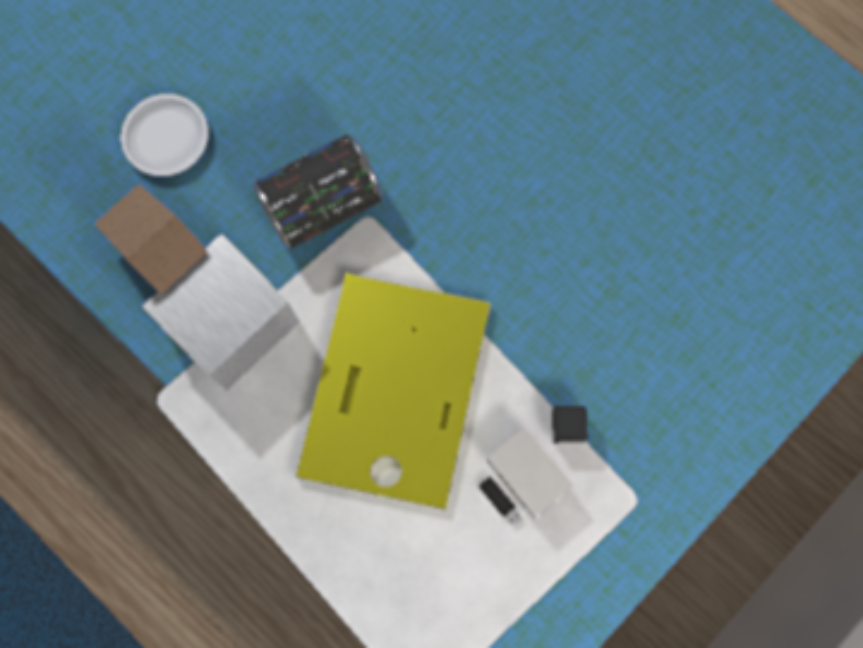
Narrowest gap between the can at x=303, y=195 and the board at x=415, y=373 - 45 millimeters
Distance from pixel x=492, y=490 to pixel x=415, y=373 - 135 millimeters
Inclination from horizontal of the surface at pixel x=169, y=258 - 47 deg
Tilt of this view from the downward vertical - 14 deg
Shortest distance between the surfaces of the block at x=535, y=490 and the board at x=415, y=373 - 28 millimeters
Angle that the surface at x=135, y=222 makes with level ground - 43 deg
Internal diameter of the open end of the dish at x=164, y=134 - 80 millimeters
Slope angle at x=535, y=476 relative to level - 0 deg
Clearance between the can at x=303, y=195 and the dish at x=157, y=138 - 77 millimeters
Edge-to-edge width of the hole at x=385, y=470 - 29 millimeters
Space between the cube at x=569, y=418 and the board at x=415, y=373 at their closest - 79 millimeters
